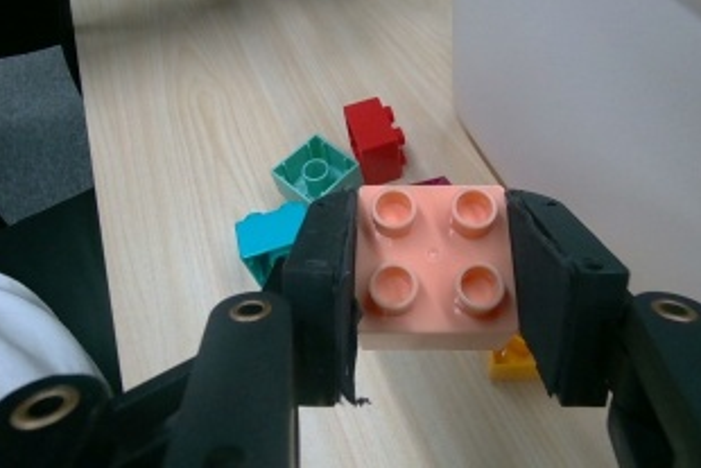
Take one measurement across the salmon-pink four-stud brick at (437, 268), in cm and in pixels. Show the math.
Real size ~ 3.5 cm
Endpoints: (437, 186), (437, 349)
Apparent size = 349 - 186 = 163 px
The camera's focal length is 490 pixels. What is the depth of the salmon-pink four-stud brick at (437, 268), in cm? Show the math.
Distance from the camera = focal length * real size / apparent size = 490 * 3.5 / 163 = 10.5 cm
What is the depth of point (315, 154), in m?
0.253
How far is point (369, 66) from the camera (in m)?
0.310
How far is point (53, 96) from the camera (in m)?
1.242
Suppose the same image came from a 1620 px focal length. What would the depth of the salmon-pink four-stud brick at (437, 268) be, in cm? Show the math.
Distance from the camera = focal length * real size / apparent size = 1620 * 3.5 / 163 = 34.8 cm
